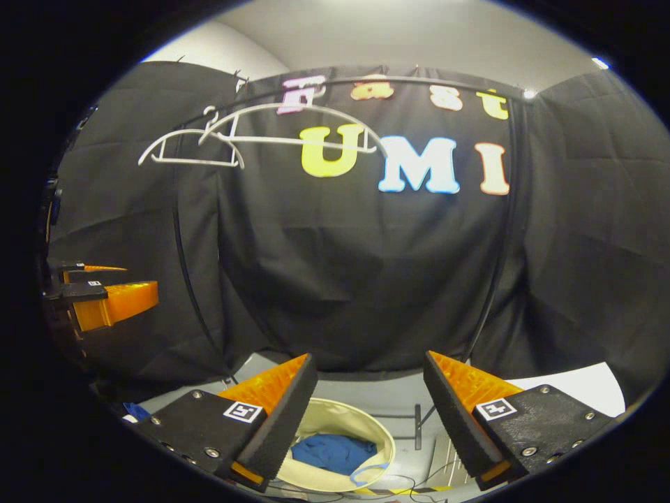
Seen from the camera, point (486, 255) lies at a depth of 87.5 centimeters.
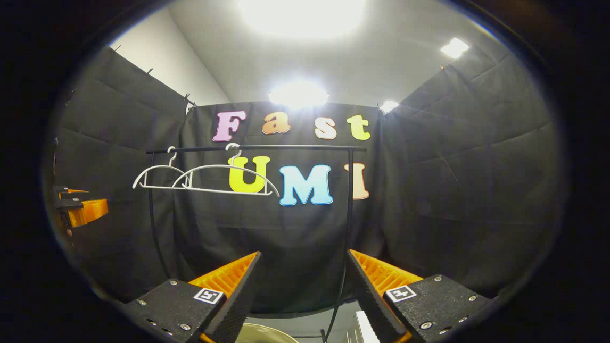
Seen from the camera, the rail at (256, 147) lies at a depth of 56.0 centimeters.
